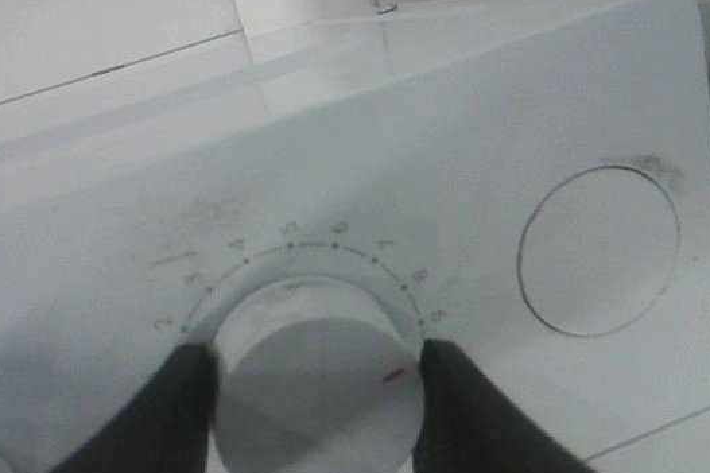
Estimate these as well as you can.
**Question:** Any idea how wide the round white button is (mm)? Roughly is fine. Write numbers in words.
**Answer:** Thirty-five millimetres

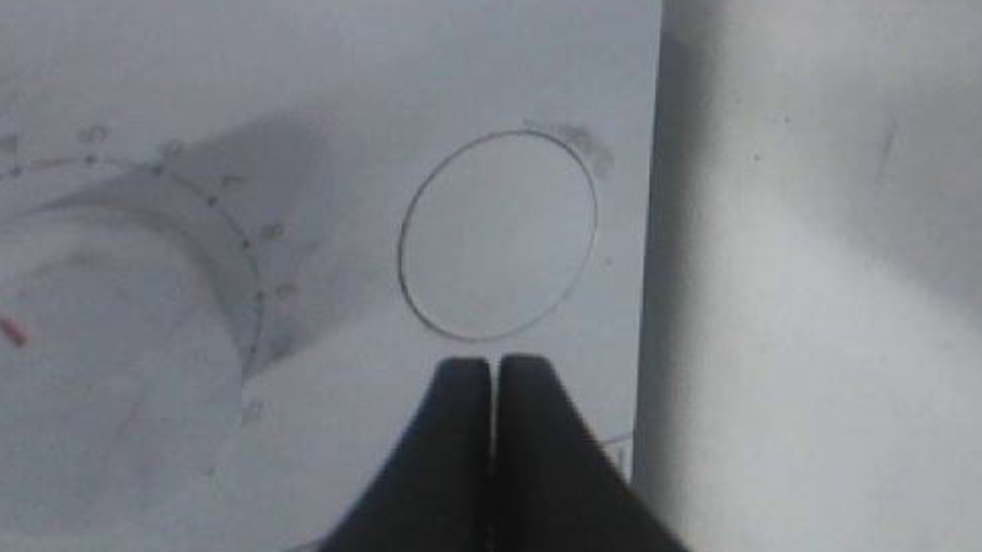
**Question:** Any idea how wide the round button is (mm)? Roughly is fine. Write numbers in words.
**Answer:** Thirty-six millimetres

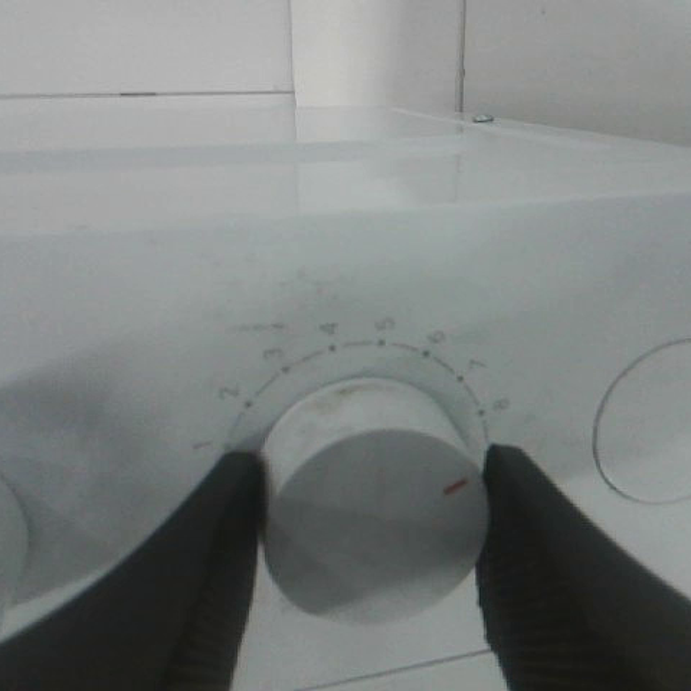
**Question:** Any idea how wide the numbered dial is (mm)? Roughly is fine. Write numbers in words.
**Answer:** Thirty-four millimetres

